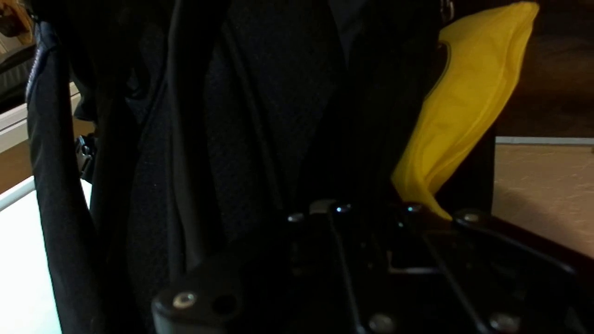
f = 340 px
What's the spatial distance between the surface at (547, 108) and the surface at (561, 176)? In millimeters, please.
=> roughly 56 mm
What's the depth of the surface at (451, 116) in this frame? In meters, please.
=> roughly 0.185 m
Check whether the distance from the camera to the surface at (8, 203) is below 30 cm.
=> no
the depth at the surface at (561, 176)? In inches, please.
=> roughly 10.7 in
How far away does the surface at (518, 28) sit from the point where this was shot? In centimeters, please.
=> roughly 19.0 cm
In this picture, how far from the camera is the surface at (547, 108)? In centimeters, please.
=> roughly 26.9 cm
